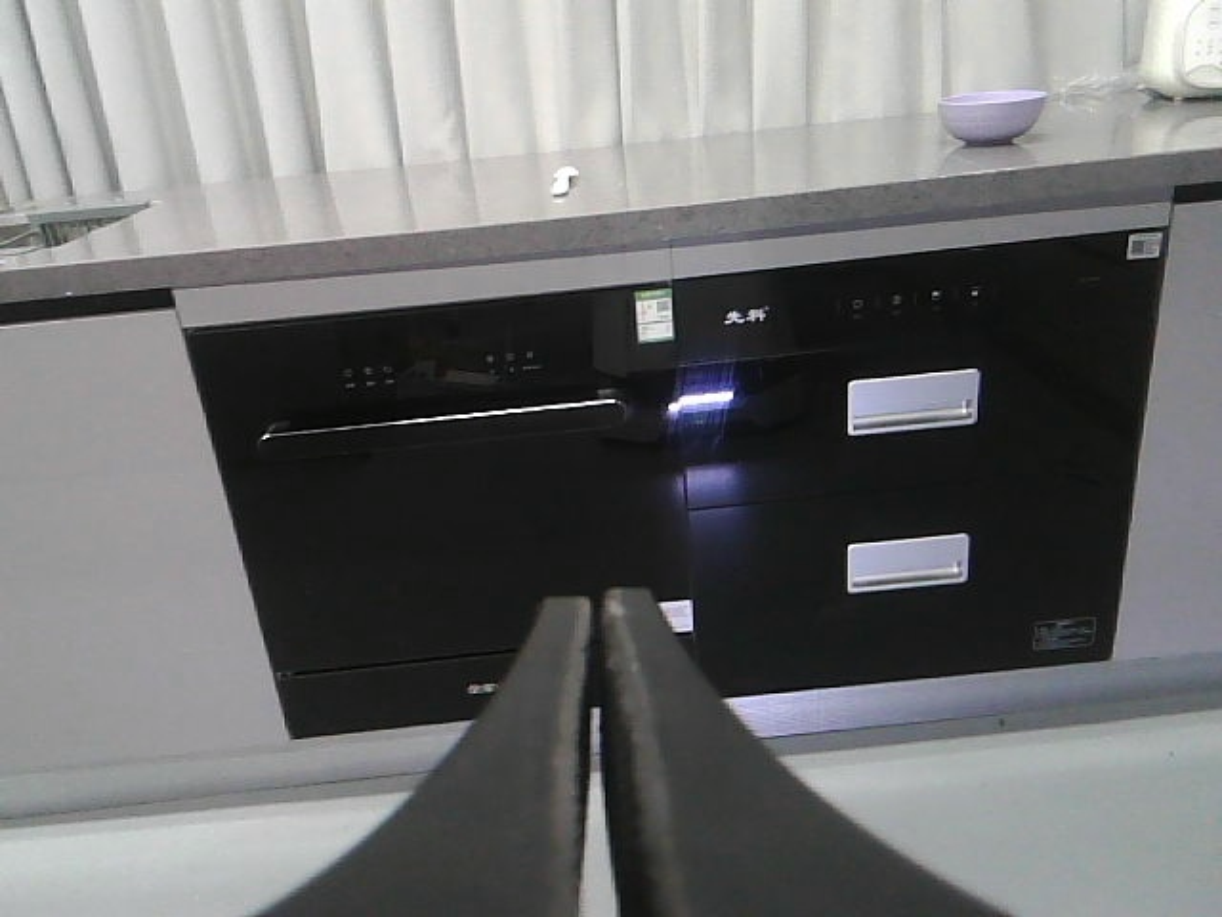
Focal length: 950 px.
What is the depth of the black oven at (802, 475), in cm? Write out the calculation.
Real size ≈ 115.0 cm
Edge pixels: (238, 531), (1137, 443)
Size in pixels = √((1137 − 238)² + (531 − 443)²) = 903 px
Depth = focal length × real size / size in pixels = 950 × 115.0 / 903 = 121.0 cm
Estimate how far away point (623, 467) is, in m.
1.20
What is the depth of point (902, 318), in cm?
113.8
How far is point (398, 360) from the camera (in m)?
1.14
